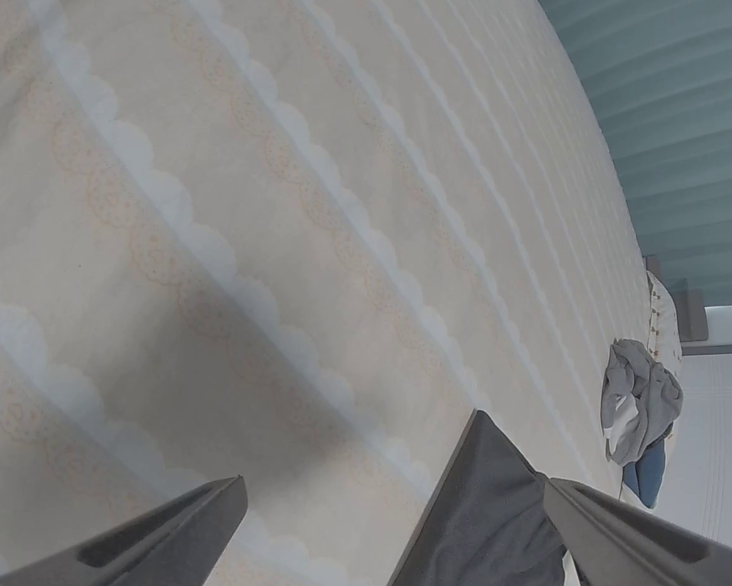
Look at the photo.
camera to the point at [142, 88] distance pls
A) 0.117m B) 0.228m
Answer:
A)
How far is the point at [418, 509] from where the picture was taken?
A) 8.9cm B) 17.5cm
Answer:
B)
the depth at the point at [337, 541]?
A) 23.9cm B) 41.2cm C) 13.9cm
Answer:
C)
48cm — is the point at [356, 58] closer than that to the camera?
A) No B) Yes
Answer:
B)
